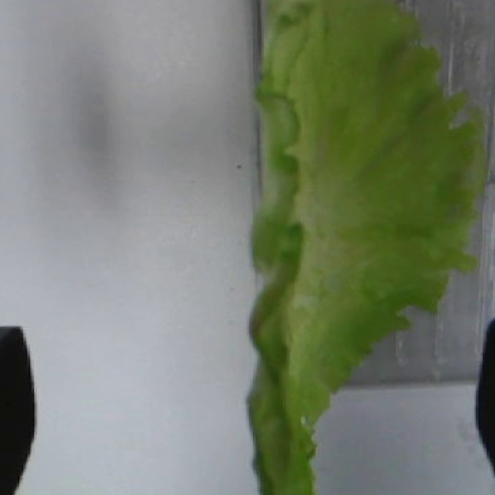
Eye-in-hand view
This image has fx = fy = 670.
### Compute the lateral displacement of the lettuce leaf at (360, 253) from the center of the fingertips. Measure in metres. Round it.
That's 0.03 metres right.

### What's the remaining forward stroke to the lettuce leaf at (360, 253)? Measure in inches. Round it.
2 inches ahead.

